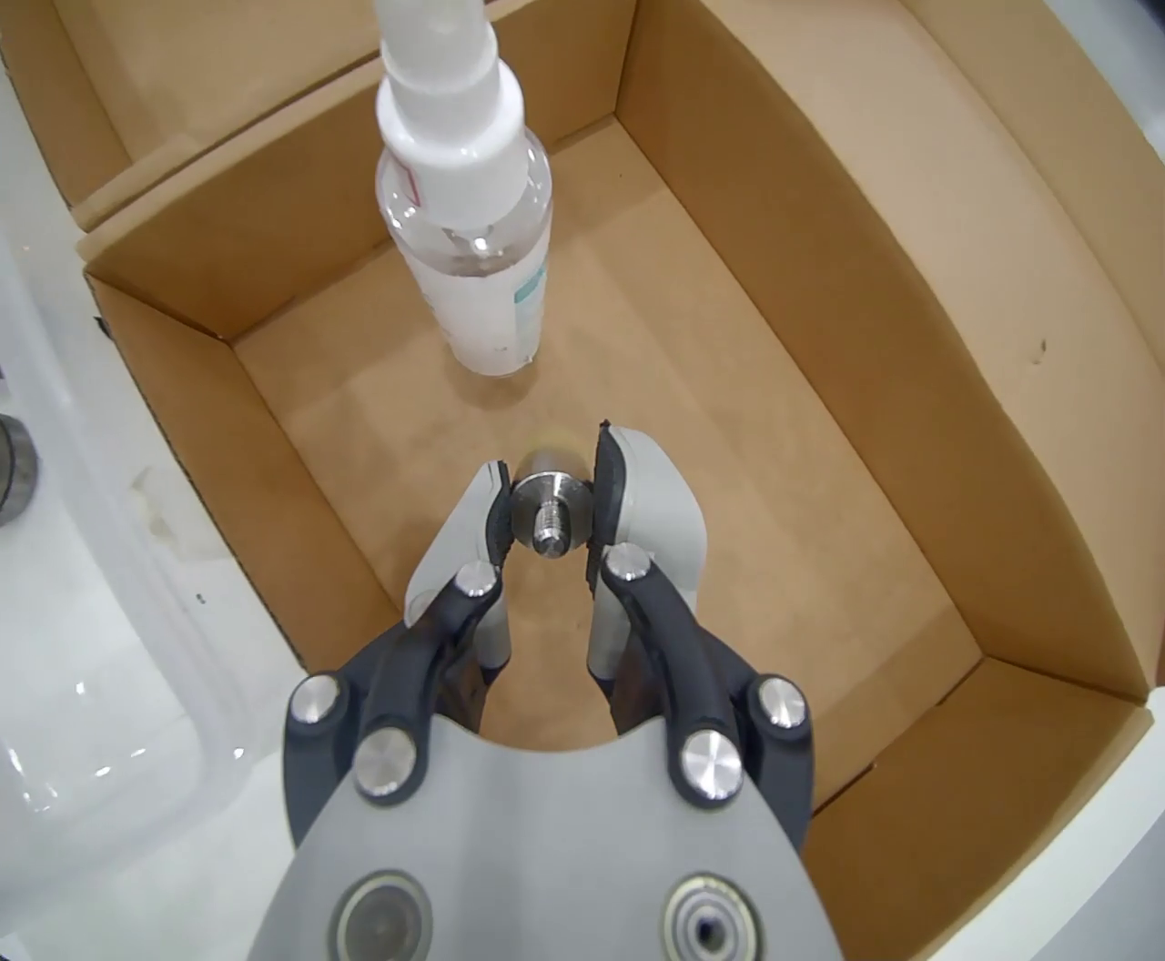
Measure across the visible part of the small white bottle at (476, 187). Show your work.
Actual span ≈ 3.8 cm
Edge pixels: (376, 187), (551, 187)
Apparent span = 551 - 376 = 175 px
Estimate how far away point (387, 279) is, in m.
0.185
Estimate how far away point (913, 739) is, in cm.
17.7
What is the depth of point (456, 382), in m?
0.183
